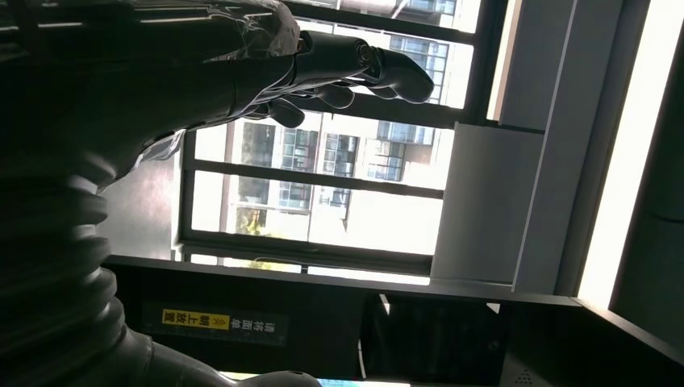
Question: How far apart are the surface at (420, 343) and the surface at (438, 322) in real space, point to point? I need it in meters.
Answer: Roughly 0.040 meters.

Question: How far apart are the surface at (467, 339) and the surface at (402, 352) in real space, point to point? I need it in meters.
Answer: Roughly 0.095 meters.

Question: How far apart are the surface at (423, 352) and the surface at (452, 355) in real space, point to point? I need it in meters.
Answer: Roughly 0.042 meters.

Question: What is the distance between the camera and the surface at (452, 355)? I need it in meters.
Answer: Roughly 0.501 meters.

